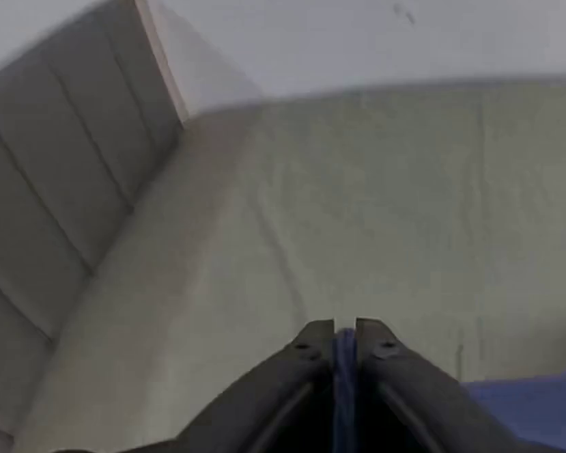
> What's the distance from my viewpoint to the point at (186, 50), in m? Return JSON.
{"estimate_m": 0.862}
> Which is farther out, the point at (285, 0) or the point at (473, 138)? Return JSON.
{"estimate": "point at (285, 0)"}
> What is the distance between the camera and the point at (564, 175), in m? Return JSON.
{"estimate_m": 0.499}
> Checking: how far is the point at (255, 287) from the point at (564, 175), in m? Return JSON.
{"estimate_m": 0.505}
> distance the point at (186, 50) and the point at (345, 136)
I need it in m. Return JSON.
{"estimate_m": 0.462}
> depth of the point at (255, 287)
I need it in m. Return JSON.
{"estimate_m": 0.529}
